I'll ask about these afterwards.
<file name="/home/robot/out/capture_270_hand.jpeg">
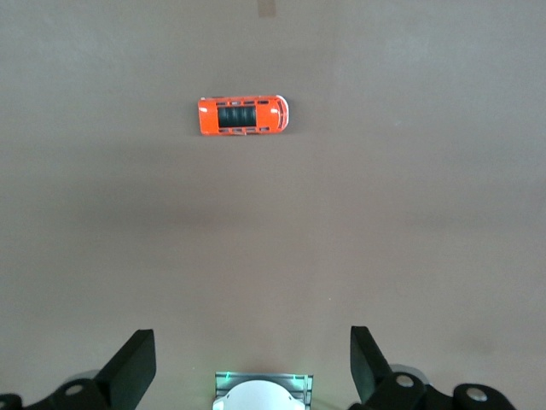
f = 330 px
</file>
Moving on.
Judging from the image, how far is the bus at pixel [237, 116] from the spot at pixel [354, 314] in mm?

409

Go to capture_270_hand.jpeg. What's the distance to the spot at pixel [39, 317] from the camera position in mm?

613

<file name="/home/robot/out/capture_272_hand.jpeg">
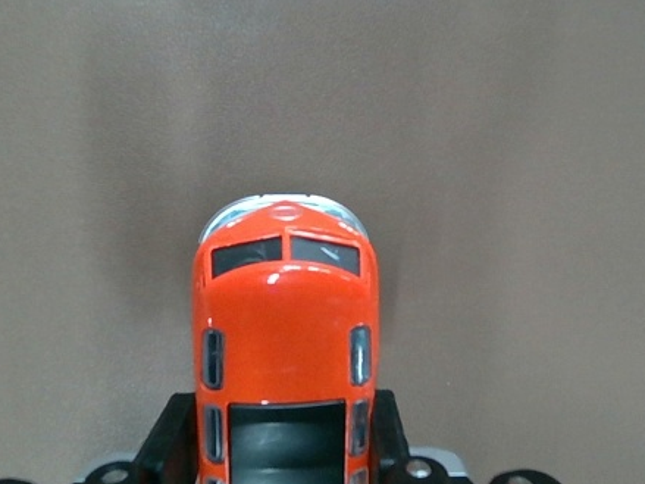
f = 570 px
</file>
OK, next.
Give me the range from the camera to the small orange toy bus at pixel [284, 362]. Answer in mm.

130

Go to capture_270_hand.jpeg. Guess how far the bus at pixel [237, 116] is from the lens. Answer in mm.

436

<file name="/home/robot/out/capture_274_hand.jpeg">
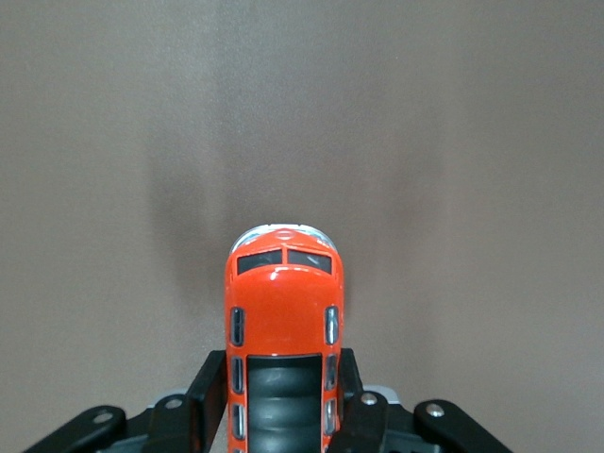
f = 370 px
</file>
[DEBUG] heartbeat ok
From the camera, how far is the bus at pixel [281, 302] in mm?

129

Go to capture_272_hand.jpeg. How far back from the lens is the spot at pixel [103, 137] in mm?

167

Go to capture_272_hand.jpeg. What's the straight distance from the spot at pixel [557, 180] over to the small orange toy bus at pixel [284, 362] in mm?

113

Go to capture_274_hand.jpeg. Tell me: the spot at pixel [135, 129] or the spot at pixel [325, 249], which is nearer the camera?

spot at pixel [325, 249]

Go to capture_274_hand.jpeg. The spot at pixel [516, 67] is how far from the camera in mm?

184

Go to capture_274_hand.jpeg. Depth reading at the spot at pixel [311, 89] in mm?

175

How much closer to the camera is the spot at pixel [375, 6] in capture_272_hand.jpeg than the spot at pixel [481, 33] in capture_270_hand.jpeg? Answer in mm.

275

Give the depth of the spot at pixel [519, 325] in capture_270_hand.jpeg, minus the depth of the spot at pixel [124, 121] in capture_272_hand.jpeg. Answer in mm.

444

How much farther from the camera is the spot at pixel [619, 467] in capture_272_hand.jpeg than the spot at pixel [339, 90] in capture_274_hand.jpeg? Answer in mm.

31

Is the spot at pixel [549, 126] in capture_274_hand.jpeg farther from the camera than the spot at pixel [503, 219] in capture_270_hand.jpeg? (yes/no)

no

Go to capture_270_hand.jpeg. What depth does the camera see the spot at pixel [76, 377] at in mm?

666

